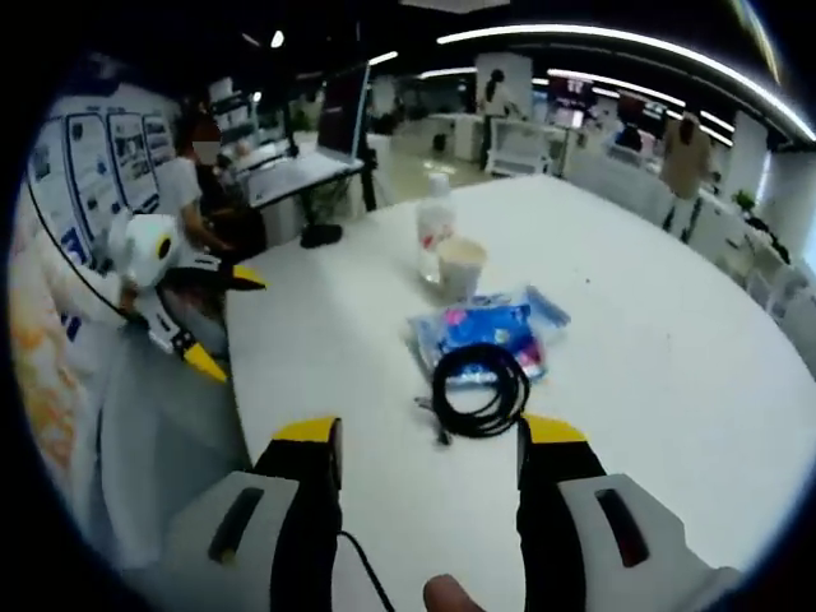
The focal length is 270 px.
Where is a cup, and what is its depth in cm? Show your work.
Location: (463, 258)
Endpoints: (461, 237), (461, 300)
Span in pixels = 300 − 237 = 63 px
Physical span ≈ 9.4 cm
Depth = focal length × physical span / span in pixels = 270 × 9.4 / 63 = 40.3 cm
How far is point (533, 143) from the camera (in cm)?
205.9
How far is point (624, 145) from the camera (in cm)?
169.4
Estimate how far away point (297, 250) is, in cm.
55.3
